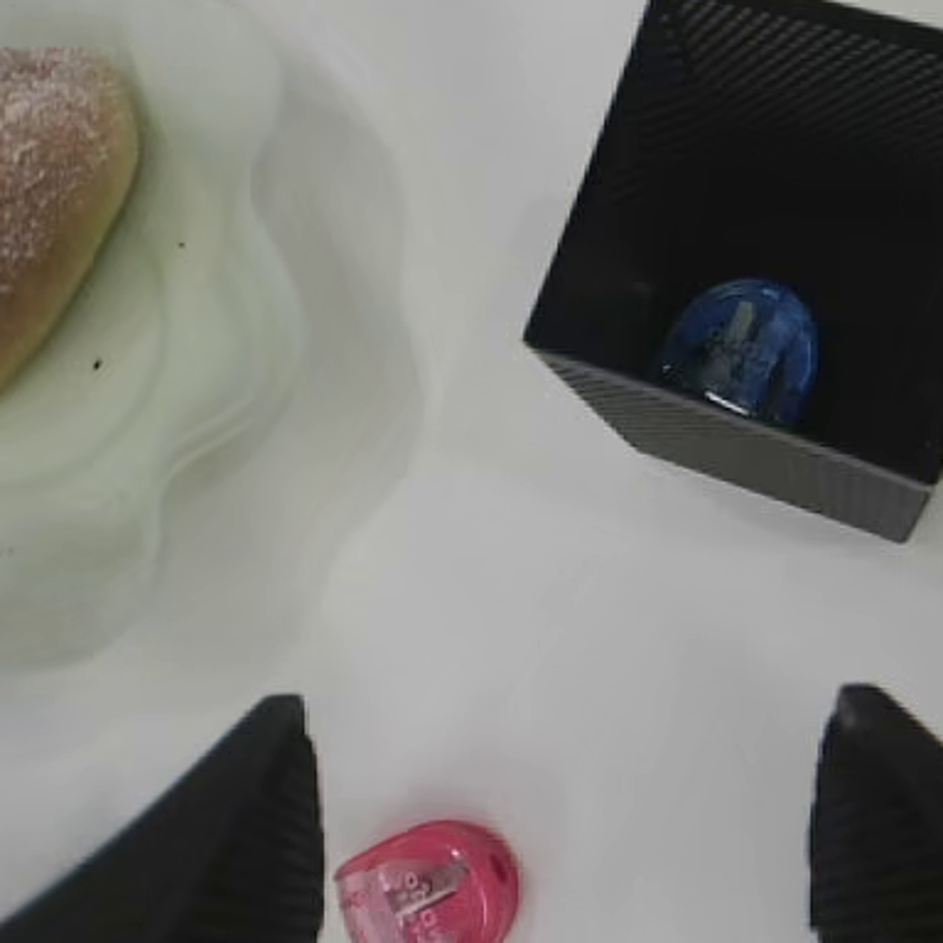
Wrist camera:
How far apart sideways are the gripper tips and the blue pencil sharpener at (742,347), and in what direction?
About 0.046 metres to the right.

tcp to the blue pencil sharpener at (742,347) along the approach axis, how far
Still 0.164 metres.

